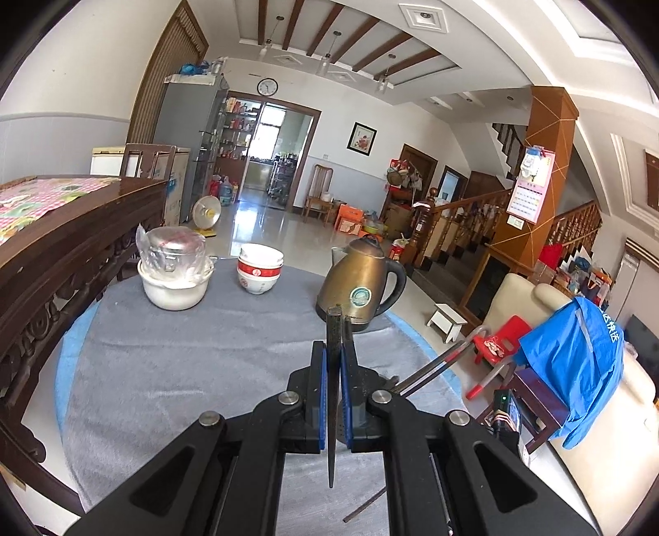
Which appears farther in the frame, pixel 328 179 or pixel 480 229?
pixel 328 179

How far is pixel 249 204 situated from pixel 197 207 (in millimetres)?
2128

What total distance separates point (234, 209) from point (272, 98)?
6.943ft

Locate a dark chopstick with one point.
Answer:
(333, 396)

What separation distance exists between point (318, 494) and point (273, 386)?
0.20 metres

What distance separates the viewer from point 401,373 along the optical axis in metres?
0.54

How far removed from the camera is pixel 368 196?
488.4cm

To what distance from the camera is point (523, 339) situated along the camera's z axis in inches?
43.59

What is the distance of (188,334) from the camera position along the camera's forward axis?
439 millimetres

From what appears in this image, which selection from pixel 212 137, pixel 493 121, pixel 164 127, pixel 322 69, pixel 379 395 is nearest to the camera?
pixel 379 395

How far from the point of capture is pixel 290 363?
471 millimetres

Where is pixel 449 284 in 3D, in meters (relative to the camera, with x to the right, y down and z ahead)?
(1.433, 0.007, 2.790)

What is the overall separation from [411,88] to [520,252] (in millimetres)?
3109

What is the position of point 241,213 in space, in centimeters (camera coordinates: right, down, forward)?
(-133.7, -106.4, 357.8)

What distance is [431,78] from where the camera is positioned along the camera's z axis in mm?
2371

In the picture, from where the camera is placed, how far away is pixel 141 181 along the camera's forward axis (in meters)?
0.69

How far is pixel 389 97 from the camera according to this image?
365.5 cm

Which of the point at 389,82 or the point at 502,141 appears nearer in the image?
the point at 389,82
